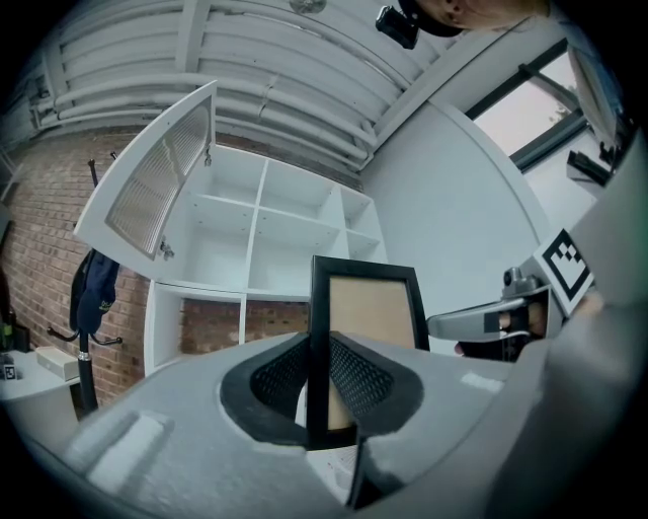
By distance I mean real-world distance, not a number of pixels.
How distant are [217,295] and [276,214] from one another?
371mm

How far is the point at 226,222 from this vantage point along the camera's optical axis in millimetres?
602

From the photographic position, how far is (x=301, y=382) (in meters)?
0.095

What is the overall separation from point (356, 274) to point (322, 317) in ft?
0.166

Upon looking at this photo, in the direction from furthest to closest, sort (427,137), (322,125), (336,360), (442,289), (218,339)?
(322,125)
(427,137)
(442,289)
(218,339)
(336,360)

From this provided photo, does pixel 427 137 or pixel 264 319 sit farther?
pixel 427 137

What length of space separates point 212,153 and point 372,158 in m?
1.521

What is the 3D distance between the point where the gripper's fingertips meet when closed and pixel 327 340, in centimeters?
1.5

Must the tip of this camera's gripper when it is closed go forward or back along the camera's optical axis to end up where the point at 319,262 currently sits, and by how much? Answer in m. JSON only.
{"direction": "forward", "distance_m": 0.027}

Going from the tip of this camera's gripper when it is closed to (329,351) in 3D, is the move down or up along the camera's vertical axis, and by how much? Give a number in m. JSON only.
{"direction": "down", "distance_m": 0.022}

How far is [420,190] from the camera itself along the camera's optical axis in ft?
3.115

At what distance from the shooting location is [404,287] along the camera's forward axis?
14.3cm

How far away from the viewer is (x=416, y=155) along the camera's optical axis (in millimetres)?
992

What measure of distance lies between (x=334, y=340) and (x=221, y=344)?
0.726m

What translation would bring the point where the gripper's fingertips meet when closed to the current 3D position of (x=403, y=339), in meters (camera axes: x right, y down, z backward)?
(0.069, 0.024, -0.014)

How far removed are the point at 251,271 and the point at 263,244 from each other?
153 millimetres

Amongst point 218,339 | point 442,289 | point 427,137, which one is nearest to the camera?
point 218,339

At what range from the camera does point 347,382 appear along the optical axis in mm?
83

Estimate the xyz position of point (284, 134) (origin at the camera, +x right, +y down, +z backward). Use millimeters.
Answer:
(-317, -1031, -1058)

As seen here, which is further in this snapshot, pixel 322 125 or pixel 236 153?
pixel 322 125

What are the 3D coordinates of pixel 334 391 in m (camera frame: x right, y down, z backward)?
(0.010, 0.108, -0.100)

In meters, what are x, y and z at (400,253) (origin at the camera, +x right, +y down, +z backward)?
(0.571, -0.025, -1.040)

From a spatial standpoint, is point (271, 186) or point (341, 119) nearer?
point (271, 186)

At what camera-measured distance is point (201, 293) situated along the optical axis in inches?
14.65

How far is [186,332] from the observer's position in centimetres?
49.8

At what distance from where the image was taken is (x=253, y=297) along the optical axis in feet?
1.835

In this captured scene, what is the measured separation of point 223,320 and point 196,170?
2.131 feet
